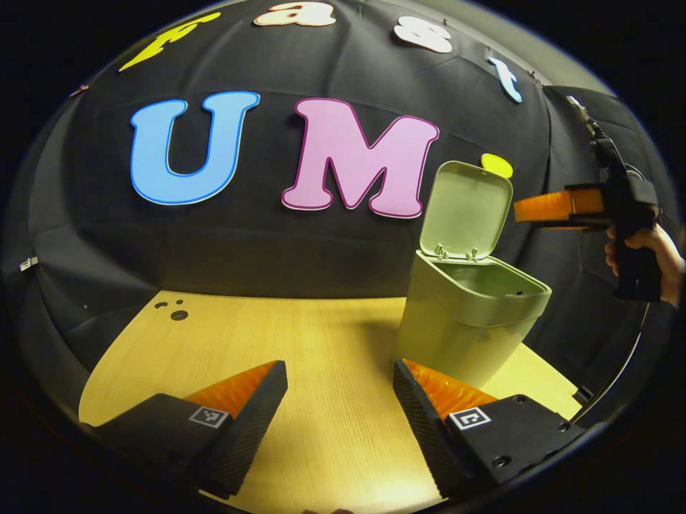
- Which sits closer to the camera, the surface at [453, 241] or the surface at [412, 376], in this frame? Answer in a sentence.
- The surface at [412, 376] is nearer the lens.
- what is distance of the surface at [326, 148] to the camera
(in inches) No need to be exact. Tell me briefly.
- Approximately 18 inches.
- Depth-wise, the surface at [422, 286] or the surface at [459, 116]: which comes first? Answer in a sentence.
- The surface at [422, 286] is closer.
